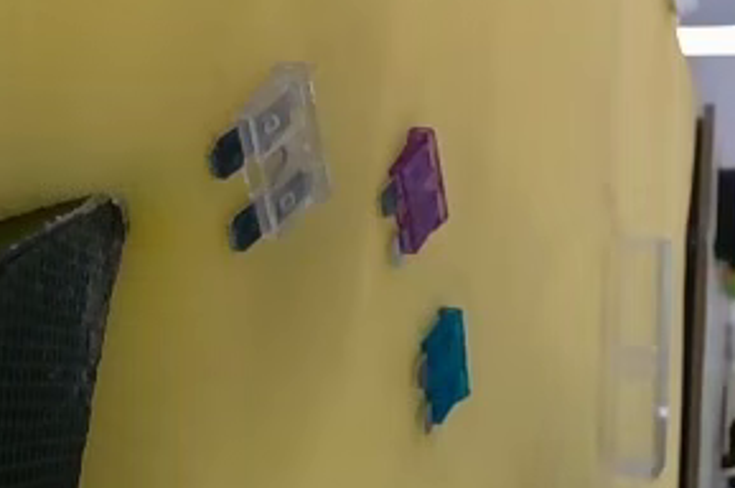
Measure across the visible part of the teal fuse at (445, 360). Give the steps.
Physical size ≈ 2.3 cm
Edges: (445, 308), (445, 423)
Apparent size = 423 - 308 = 115 px
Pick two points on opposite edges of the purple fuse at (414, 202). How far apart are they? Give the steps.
Physical size ≈ 2.2 cm
Edges: (414, 128), (414, 252)
Apparent size = 252 - 128 = 124 px
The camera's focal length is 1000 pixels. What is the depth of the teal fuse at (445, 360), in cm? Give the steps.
Distance from the camera = focal length × physical size / apparent size = 1000 × 2.3 / 115 = 20.0 cm
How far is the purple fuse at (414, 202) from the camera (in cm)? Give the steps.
Distance from the camera = focal length × physical size / apparent size = 1000 × 2.2 / 124 = 17.7 cm
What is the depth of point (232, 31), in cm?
12.1
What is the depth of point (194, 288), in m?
0.11
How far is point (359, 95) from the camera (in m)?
0.16
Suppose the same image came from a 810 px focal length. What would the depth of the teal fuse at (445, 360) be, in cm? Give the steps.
Distance from the camera = focal length × physical size / apparent size = 810 × 2.3 / 115 = 16.2 cm
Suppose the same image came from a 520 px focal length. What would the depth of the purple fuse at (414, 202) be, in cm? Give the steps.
Distance from the camera = focal length × physical size / apparent size = 520 × 2.2 / 124 = 9.2 cm
